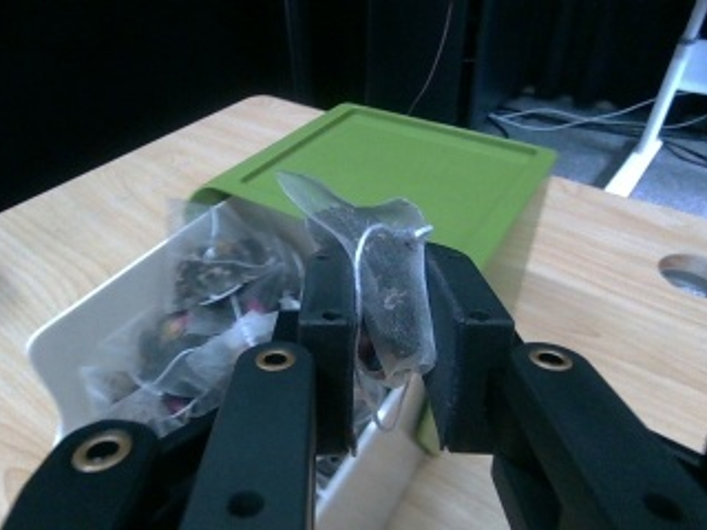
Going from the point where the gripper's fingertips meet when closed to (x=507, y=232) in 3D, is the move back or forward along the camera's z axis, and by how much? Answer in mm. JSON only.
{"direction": "forward", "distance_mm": 92}

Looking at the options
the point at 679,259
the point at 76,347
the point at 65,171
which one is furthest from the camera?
the point at 65,171

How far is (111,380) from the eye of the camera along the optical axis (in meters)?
0.21

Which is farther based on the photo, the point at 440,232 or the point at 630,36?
the point at 630,36

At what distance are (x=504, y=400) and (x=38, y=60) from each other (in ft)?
3.71

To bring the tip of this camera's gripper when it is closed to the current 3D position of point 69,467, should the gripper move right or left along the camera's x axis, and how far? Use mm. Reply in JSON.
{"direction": "left", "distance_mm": 37}

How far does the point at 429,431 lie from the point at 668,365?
0.602 feet

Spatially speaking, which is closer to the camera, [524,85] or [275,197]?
[275,197]

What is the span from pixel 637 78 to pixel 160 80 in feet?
5.72

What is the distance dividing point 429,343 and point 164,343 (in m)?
0.17

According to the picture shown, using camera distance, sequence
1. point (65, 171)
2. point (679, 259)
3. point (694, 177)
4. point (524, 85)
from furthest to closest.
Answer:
1. point (524, 85)
2. point (694, 177)
3. point (65, 171)
4. point (679, 259)

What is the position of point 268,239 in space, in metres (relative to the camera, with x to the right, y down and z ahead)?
(-0.042, -0.013, 0.238)

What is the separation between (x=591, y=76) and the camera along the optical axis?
6.418 ft

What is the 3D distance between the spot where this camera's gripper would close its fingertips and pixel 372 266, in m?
0.02

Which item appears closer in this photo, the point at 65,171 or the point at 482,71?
the point at 65,171

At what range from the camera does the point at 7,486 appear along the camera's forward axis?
0.828ft

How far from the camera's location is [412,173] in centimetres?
24.8

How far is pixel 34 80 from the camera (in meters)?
0.91

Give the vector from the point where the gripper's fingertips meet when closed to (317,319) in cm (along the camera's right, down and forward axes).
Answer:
(-1.1, 0.2, -3.7)

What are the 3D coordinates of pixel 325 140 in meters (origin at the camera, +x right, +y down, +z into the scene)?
(-0.016, -0.073, 0.280)

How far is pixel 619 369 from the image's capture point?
0.30 metres

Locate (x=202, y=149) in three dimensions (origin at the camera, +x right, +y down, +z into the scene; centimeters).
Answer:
(-17.6, -13.5, 55.2)

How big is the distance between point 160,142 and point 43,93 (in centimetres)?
56.6

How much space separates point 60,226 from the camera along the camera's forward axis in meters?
0.44

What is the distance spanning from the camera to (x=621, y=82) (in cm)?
191.1

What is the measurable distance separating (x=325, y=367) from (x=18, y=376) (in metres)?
0.32

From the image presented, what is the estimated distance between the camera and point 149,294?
22.5 cm
